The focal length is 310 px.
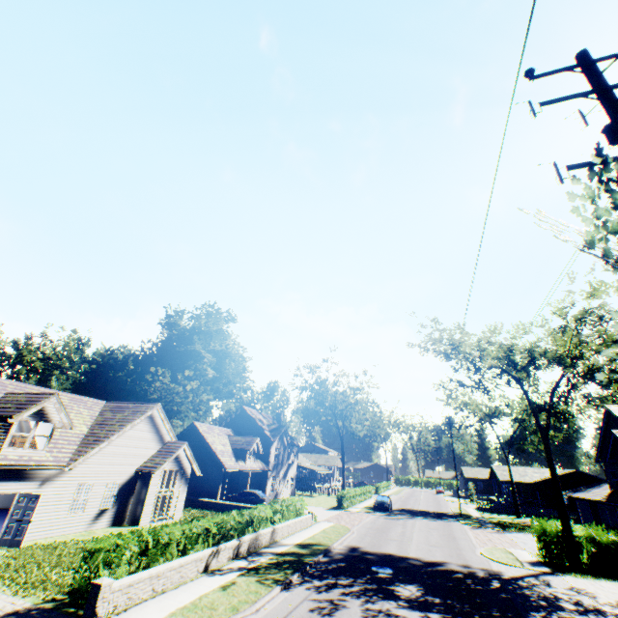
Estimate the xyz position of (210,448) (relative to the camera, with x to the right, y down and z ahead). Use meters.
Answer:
(-10.47, 14.90, 33.00)

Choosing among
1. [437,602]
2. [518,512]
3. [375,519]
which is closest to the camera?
[437,602]

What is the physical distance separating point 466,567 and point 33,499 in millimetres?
23130

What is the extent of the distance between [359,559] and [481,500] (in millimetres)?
67727

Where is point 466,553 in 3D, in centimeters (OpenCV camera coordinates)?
(1039, 1612, 2034)

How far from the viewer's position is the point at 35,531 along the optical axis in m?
16.0

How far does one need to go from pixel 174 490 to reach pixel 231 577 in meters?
13.1

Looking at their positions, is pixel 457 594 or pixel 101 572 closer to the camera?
pixel 101 572

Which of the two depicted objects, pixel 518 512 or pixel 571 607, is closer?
pixel 571 607

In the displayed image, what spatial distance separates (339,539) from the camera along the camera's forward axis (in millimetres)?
20984

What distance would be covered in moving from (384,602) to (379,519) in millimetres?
22349

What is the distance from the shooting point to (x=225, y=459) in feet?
108

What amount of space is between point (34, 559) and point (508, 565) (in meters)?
24.5

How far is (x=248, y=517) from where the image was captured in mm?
17469

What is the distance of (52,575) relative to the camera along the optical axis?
11.8 meters

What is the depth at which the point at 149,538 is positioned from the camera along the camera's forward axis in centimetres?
1137

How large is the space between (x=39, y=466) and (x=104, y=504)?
1415 cm

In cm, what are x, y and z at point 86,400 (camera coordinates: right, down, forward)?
(-1704, 699, 2366)

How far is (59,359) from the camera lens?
217 ft

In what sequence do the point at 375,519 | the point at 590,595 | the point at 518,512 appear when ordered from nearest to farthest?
the point at 590,595, the point at 375,519, the point at 518,512

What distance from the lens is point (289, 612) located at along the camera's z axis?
34.4 feet

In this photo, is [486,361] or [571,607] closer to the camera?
[571,607]

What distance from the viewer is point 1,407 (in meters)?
16.5
